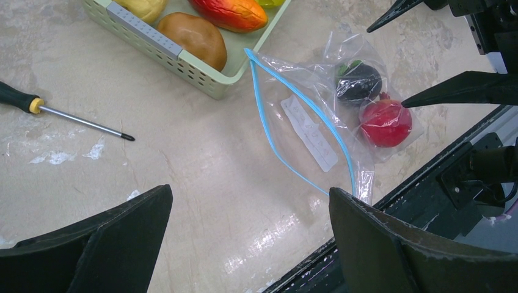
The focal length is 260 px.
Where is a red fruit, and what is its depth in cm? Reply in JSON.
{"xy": [385, 118], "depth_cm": 37.6}
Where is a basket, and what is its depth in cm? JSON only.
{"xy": [107, 12], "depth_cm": 26.1}
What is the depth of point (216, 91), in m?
0.333
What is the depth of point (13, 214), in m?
0.265
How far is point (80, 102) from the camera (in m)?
0.305
